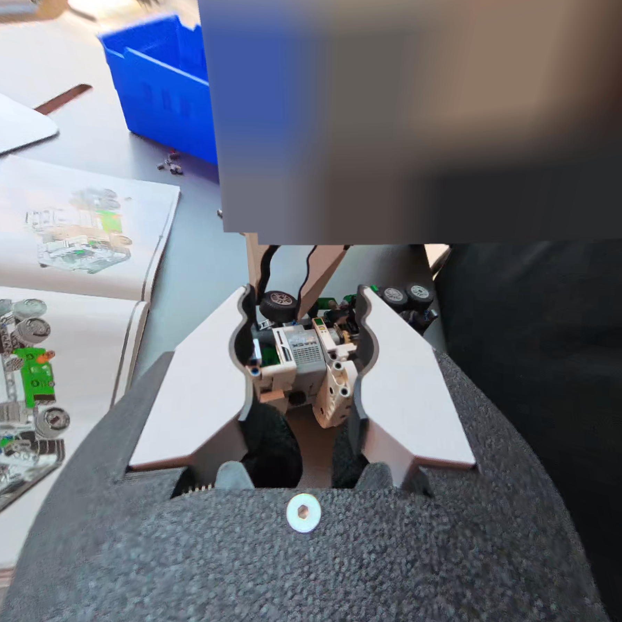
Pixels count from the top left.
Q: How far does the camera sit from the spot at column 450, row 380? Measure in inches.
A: That's 3.2 inches.
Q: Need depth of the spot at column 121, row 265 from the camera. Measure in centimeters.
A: It's 26.5 centimeters away.
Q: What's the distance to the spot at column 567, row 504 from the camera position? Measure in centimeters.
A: The depth is 20.4 centimeters.
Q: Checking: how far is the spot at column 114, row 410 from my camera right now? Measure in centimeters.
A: About 7.1 centimeters.
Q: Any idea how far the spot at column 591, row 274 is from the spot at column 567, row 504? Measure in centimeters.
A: Close to 17.0 centimeters.
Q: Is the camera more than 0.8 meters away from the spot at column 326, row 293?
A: Nope
